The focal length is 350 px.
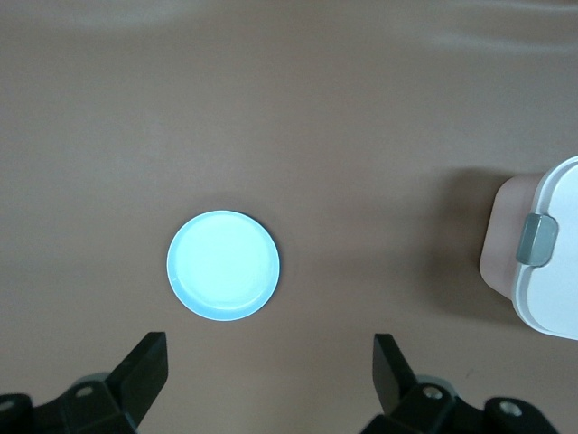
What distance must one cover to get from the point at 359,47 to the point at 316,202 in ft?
0.846

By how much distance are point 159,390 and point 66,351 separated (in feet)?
1.990

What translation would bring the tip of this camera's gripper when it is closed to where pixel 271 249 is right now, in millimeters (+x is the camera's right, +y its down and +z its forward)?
(-24, -16, 416)

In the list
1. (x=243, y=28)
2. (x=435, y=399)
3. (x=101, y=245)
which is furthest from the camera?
(x=101, y=245)

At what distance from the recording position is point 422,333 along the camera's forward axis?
2.004 feet

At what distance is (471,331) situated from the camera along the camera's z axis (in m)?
0.611

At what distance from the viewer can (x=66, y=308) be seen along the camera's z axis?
0.604 meters

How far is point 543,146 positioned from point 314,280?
440mm

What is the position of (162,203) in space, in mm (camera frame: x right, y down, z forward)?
(-217, -28, 584)

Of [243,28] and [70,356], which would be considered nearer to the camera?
[243,28]

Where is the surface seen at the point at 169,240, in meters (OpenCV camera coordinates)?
(-0.208, 0.034, 0.592)

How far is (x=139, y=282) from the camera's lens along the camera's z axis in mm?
599

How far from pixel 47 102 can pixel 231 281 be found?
0.419m

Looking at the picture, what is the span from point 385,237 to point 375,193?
0.077 meters

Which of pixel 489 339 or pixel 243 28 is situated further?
pixel 489 339

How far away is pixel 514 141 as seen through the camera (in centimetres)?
57.4

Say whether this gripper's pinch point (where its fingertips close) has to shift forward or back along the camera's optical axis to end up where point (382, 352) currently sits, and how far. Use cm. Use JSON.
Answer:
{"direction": "back", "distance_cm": 3.1}

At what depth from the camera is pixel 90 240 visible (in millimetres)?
591

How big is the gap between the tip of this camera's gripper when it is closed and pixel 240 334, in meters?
0.472

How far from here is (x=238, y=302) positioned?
0.600 meters

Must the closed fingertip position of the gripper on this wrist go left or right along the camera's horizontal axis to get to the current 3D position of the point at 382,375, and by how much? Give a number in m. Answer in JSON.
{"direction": "right", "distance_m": 0.046}

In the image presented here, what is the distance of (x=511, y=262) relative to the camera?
47.6cm

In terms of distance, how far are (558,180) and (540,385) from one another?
0.410 meters

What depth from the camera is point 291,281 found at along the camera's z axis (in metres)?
0.600

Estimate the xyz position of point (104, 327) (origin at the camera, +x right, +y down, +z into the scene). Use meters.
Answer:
(-0.328, 0.187, 0.608)

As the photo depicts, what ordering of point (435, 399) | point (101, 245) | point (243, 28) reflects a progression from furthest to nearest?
1. point (101, 245)
2. point (243, 28)
3. point (435, 399)

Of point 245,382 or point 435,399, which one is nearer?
point 435,399
